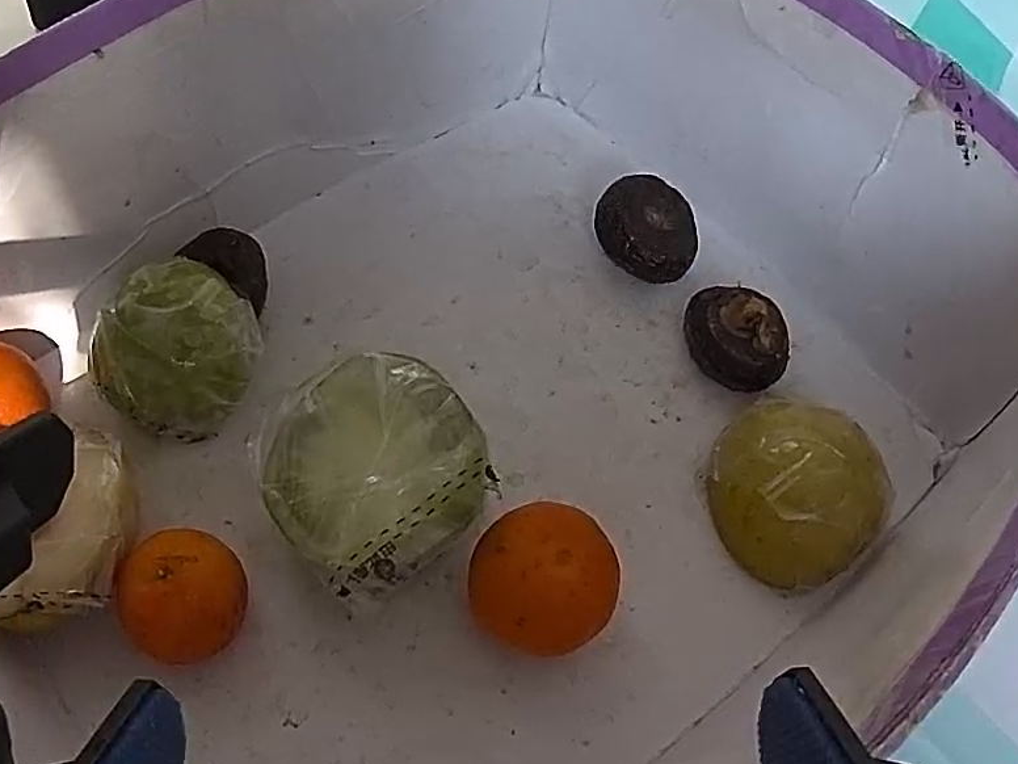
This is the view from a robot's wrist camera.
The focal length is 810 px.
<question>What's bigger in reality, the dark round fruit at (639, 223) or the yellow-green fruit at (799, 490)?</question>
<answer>The yellow-green fruit</answer>
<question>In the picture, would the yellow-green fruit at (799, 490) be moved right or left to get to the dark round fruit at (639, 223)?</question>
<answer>Left</answer>
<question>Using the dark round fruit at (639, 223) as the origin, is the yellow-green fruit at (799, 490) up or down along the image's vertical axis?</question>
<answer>Down</answer>
